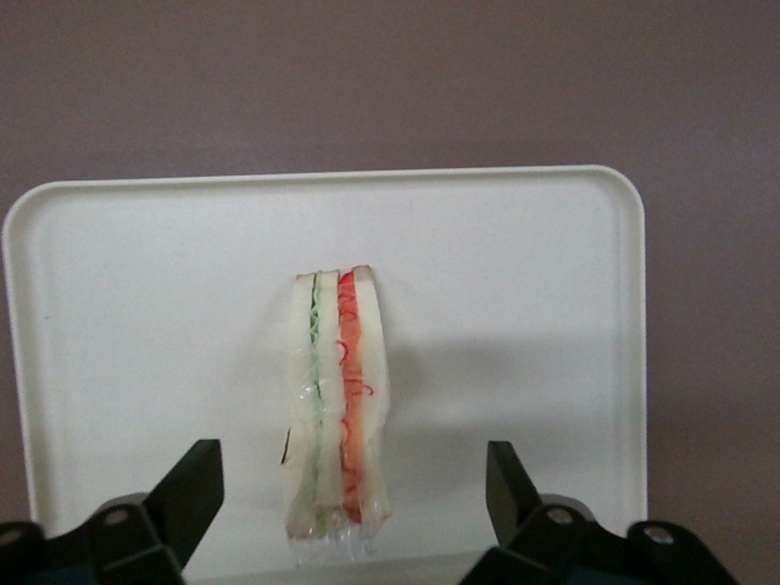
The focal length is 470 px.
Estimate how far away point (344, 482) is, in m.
0.210
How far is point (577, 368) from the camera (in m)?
0.307
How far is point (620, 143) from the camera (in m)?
0.303
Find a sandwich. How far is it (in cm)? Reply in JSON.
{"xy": [335, 408], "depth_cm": 22.3}
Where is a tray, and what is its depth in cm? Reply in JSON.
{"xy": [512, 280], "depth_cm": 30.0}
